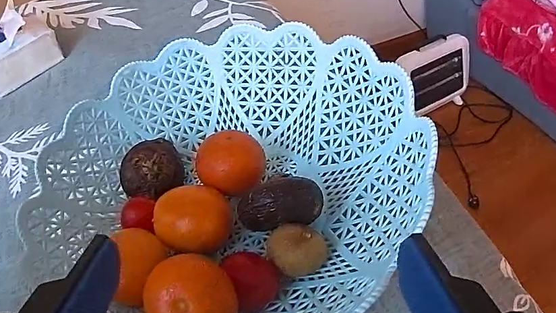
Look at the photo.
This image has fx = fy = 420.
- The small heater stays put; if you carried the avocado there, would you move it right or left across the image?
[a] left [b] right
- [b]
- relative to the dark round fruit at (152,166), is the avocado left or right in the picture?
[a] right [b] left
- [a]
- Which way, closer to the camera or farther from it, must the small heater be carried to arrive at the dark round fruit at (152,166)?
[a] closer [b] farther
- [a]
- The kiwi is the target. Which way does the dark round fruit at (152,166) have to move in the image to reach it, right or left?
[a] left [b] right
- [b]
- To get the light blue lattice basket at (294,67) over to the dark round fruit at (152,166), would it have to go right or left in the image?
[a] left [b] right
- [a]
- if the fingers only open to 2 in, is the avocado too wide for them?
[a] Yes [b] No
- [b]
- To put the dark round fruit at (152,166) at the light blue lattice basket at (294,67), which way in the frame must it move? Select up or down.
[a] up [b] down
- [a]
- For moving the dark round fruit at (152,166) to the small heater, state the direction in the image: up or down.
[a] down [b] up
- [b]
